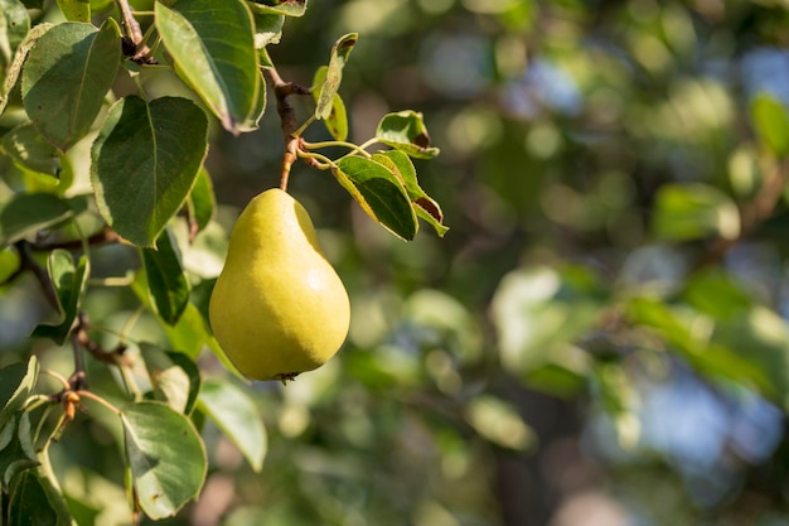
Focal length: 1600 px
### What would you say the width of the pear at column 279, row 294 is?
6.6 centimeters

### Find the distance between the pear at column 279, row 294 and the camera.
77.4 centimeters

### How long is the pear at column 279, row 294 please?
9.3 centimeters

